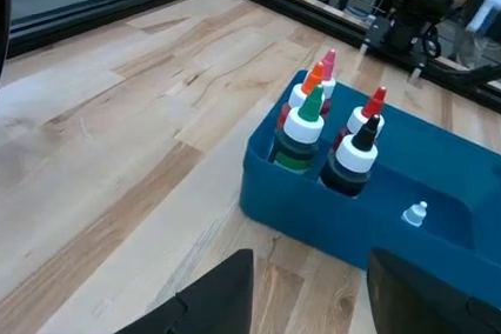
Q: Would you say the tiny white cap at 419,214 is less than 13 centimeters from the gripper's fingertips?
A: no
Q: Would you say the blue tray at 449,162 is less than 70 centimeters from the gripper's fingertips?
A: yes
